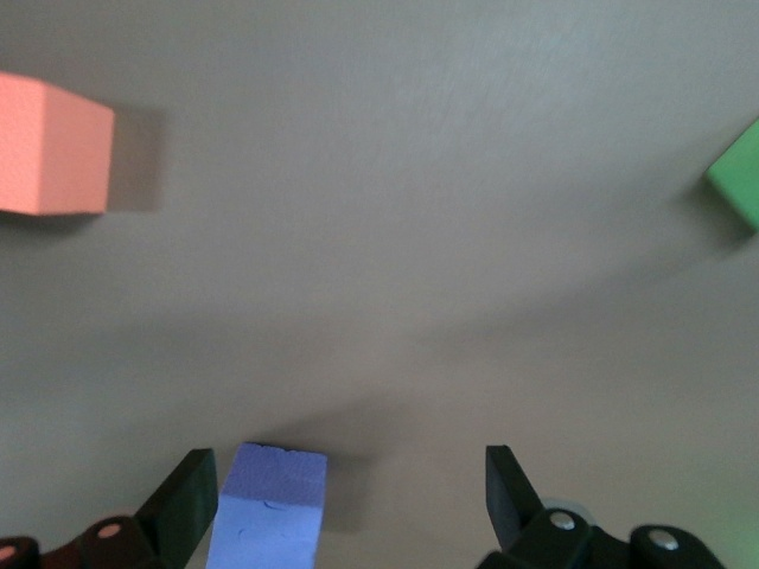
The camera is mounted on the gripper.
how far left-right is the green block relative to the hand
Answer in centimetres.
right: 22.7 cm
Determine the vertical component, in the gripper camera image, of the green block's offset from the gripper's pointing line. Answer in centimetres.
up: 11.4 cm
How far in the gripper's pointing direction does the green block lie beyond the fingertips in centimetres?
12.7 cm
